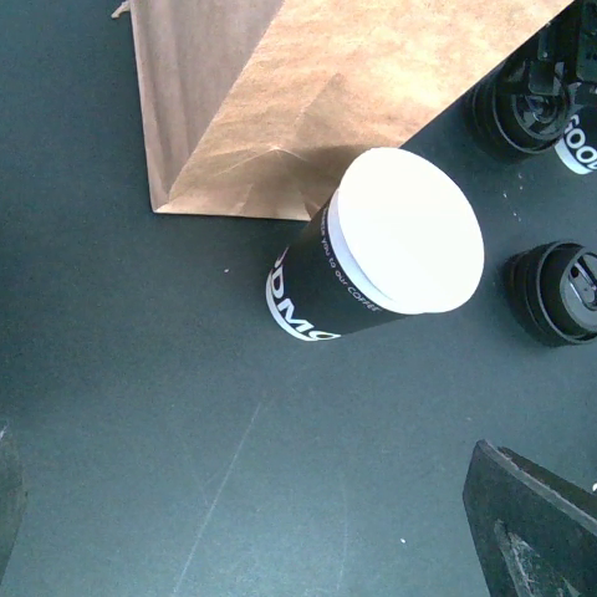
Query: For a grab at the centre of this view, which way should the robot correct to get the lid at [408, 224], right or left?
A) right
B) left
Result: A)
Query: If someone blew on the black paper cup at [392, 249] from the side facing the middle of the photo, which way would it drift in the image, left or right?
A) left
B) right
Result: B)
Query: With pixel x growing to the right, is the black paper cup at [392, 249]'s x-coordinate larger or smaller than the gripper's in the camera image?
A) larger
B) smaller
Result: A)
